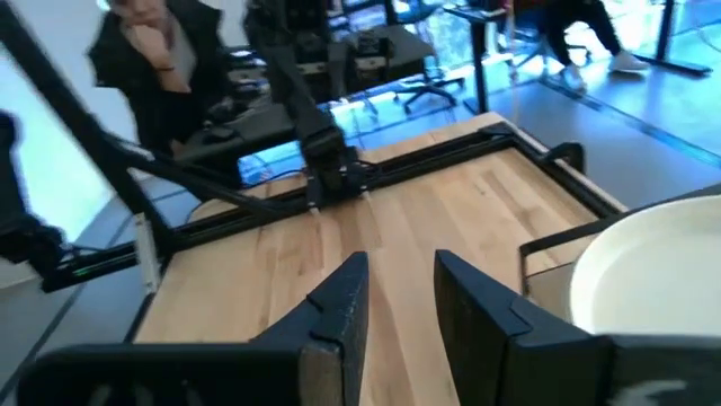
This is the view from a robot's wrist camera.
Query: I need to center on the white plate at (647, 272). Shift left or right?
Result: right
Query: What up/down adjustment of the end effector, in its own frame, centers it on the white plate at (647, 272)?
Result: 0.07 m down
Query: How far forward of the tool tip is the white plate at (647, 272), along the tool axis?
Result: 0.11 m
